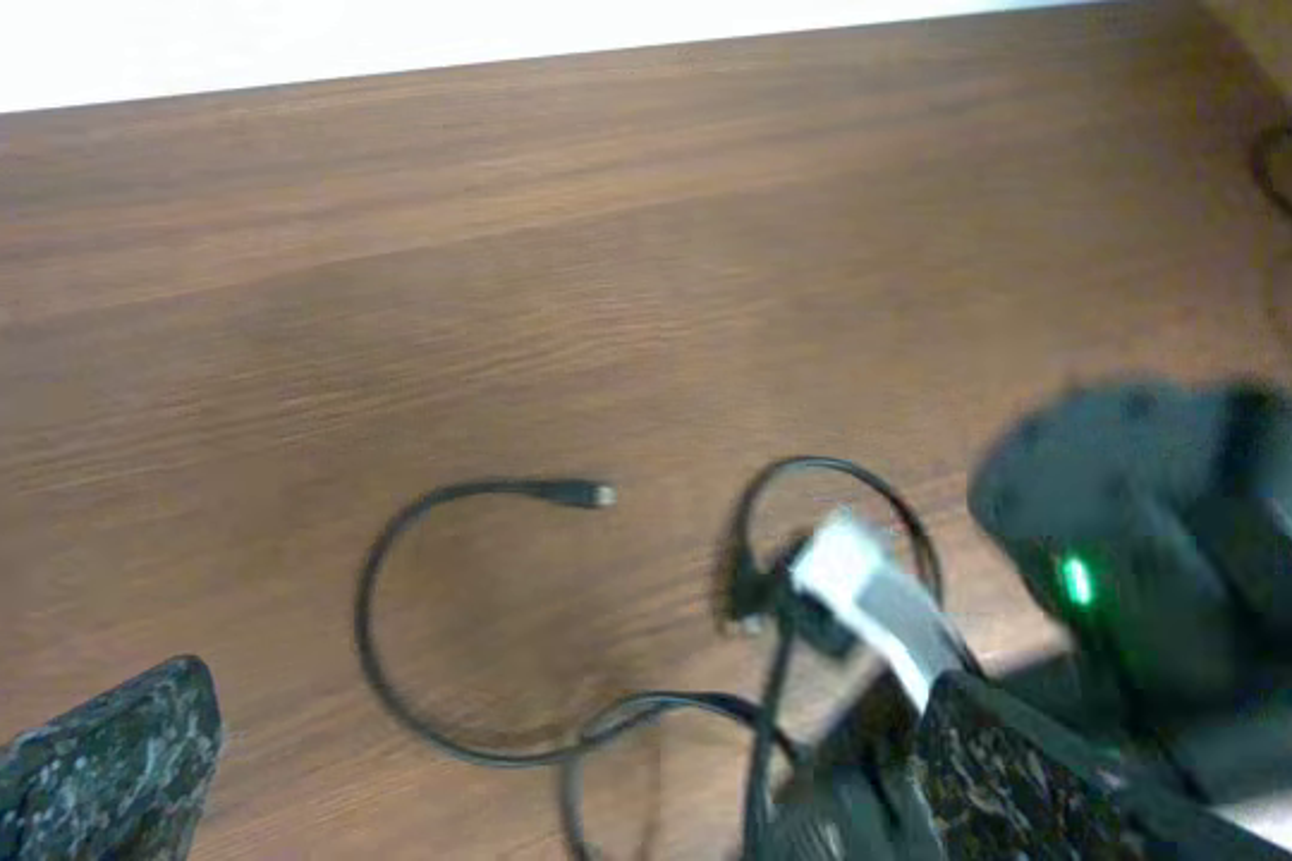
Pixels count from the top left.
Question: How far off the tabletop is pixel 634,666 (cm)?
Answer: 0.0

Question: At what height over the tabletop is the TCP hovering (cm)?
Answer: 31.7

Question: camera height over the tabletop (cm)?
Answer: 41.6

